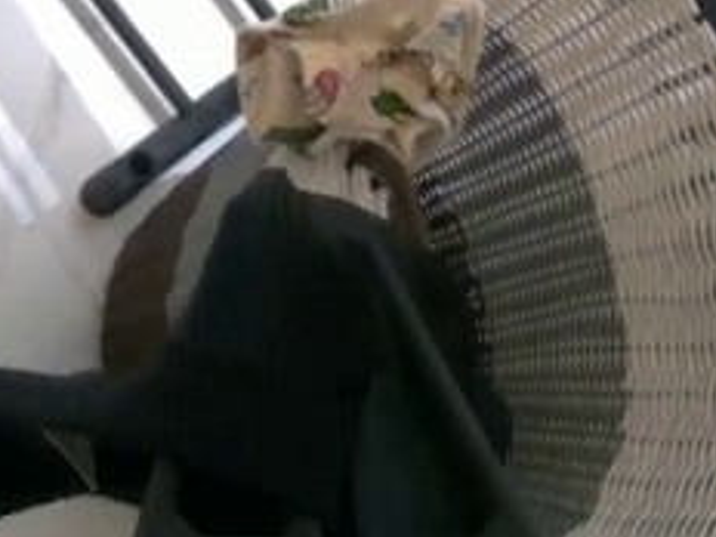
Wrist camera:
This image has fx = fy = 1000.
distance from camera to the spot at (529, 158)	80.4 cm
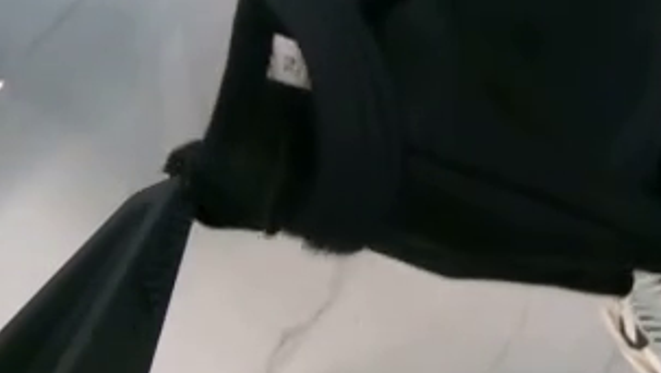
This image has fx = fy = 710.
distance from camera to the spot at (42, 249)	71.4 cm
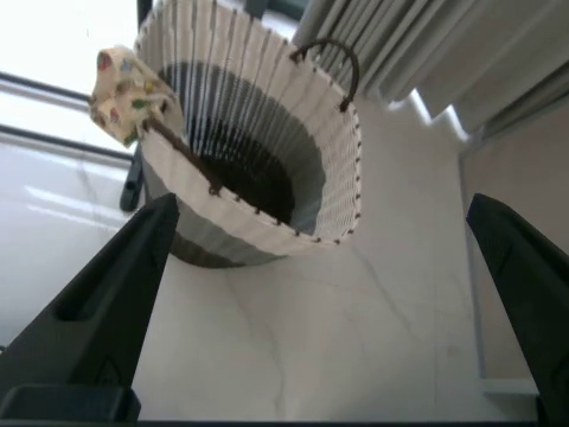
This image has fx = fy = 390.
distance from camera to the spot at (277, 190)	96.5 cm
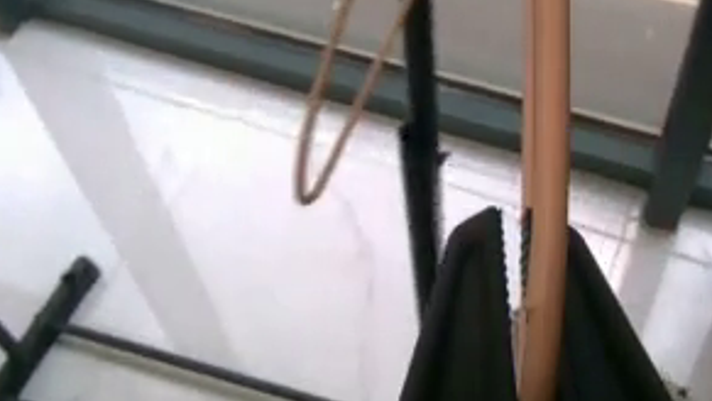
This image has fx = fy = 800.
distance from camera to the spot at (678, 282)	125.9 cm
